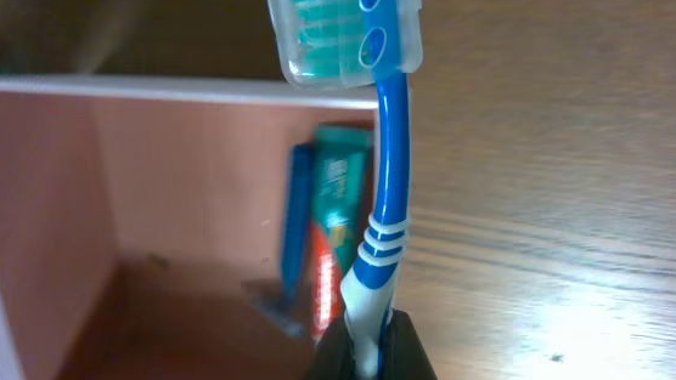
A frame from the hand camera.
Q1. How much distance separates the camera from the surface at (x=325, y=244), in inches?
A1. It's roughly 8.8 in from the lens.

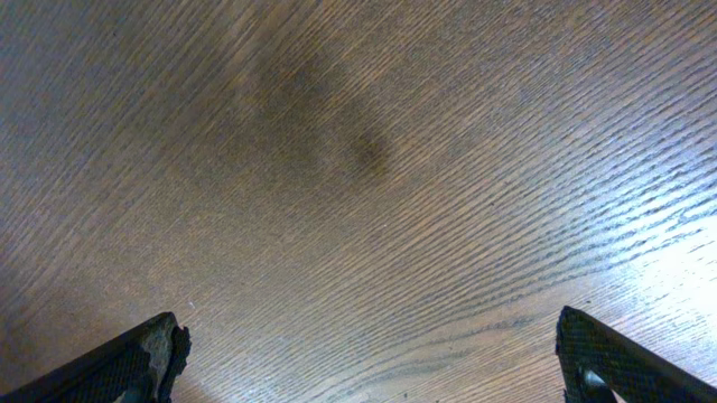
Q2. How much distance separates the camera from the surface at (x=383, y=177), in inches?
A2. It's roughly 6.5 in from the lens.

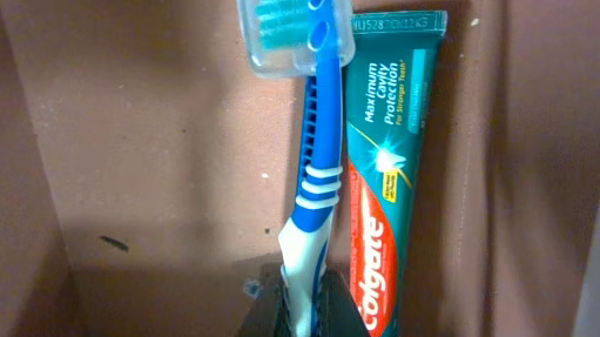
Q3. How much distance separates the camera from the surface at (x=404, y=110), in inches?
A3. It's roughly 5.3 in from the lens.

